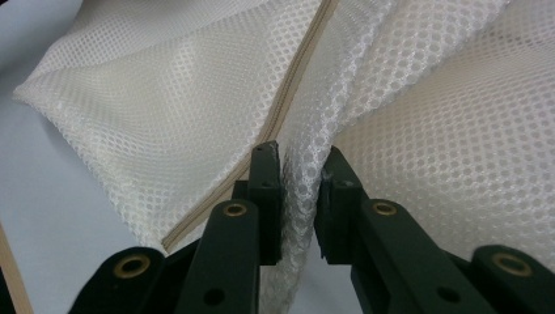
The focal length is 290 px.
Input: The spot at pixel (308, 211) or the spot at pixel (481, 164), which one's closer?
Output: spot at pixel (308, 211)
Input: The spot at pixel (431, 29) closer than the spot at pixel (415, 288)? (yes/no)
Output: No
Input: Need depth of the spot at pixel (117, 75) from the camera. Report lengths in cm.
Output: 20.3
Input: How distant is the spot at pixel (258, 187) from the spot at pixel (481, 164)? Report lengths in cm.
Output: 11.0
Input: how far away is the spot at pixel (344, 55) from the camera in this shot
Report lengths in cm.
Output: 9.4
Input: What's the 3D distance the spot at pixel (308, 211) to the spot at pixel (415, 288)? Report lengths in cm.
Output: 4.4
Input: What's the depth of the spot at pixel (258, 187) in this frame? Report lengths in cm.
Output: 7.6
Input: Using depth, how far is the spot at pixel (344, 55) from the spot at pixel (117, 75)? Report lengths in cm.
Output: 17.7
